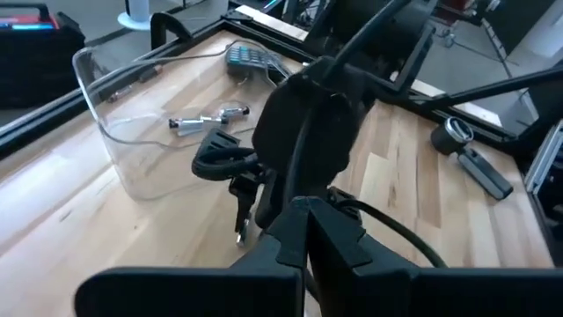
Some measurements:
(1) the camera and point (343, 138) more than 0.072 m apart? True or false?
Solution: True
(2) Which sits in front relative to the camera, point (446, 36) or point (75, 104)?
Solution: Point (75, 104)
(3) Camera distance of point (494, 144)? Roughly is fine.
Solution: 0.63 m
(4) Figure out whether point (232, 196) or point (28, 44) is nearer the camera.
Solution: Point (232, 196)
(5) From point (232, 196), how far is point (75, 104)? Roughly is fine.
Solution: 0.26 m
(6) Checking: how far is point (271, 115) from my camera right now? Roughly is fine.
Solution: 0.18 m
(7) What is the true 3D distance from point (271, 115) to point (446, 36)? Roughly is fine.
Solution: 4.80 m
